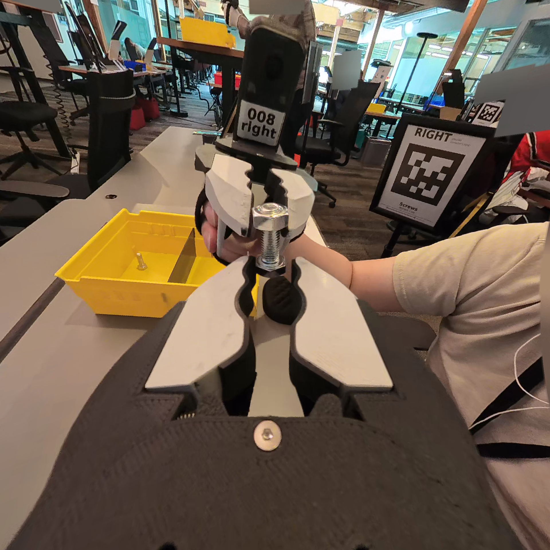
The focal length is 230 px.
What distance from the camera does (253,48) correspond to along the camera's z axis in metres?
0.17

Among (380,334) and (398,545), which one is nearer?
(398,545)

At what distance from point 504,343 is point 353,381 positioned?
1.201 feet

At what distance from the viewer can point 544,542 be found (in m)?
0.24

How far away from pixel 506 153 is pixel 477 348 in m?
1.51

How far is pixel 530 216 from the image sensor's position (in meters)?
1.43

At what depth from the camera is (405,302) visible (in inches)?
14.76

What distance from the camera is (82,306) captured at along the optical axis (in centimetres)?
41.5

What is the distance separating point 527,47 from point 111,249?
779.5 centimetres

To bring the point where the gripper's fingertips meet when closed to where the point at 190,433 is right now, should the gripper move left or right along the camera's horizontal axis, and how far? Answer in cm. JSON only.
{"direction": "left", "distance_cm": 1.8}

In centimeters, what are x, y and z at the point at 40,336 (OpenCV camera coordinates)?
(-37.1, 9.7, 36.5)

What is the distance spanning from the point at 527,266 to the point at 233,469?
39.2 cm

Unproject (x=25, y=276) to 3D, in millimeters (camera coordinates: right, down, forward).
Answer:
(-486, 3, 450)

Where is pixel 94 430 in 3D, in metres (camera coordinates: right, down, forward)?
(-0.042, 0.037, 0.054)

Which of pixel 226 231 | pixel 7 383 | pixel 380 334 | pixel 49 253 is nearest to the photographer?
pixel 380 334

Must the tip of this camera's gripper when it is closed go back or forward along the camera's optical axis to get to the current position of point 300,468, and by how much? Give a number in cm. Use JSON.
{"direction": "back", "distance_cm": 9.9}

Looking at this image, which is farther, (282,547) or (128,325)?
(128,325)

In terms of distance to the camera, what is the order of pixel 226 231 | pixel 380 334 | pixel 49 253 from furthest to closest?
pixel 49 253 → pixel 226 231 → pixel 380 334

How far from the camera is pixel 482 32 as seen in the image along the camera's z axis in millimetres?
4818

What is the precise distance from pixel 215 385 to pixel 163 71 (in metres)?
6.30

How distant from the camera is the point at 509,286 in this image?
28.9 centimetres

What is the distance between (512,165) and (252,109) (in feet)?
6.25

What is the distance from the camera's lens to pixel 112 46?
316.8 centimetres

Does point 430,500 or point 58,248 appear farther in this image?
point 58,248

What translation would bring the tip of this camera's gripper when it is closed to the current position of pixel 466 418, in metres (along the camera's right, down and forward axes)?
(0.269, 0.210, 0.179)

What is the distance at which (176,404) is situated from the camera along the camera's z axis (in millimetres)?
59

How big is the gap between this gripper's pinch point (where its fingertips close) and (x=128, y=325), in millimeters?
372
